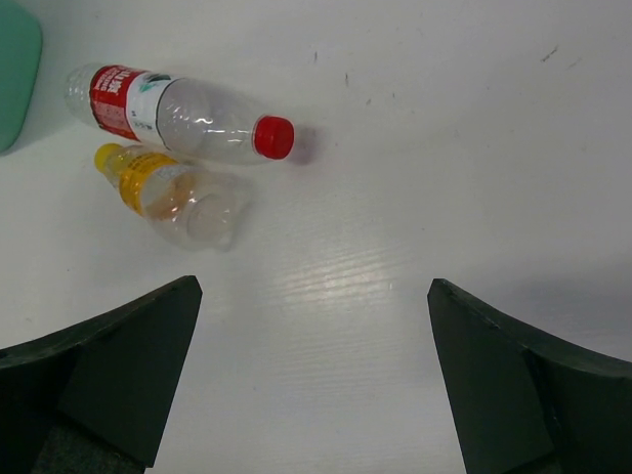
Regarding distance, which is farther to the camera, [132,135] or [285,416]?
[132,135]

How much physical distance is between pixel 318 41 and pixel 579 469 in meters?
0.346

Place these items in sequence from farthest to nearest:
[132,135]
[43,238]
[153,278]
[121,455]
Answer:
[43,238] > [153,278] > [132,135] > [121,455]

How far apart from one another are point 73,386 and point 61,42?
20.38 inches

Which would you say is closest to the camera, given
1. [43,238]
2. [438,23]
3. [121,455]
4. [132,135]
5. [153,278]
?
[121,455]

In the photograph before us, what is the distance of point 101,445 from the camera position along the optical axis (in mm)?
90

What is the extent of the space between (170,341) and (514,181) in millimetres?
245

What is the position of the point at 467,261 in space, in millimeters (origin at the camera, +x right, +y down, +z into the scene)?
(107, 17, 279)

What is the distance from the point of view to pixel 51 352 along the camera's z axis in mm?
80

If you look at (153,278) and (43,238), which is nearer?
(153,278)

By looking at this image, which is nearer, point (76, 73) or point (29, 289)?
point (76, 73)

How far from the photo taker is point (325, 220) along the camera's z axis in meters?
0.322

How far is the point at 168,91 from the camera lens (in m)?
0.319

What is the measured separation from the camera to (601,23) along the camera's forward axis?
26.1cm

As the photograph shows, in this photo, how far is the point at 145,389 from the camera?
0.110 metres

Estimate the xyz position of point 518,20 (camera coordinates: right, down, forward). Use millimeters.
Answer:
(146, -155, 281)

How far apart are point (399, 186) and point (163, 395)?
0.228 metres

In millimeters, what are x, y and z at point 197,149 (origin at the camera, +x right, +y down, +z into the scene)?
(-98, -72, 335)

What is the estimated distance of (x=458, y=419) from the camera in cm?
11.5

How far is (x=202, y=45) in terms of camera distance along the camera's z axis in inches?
15.18

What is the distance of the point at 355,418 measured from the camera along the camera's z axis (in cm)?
29.9

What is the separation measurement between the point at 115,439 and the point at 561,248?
10.56 inches

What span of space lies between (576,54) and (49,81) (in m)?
0.524
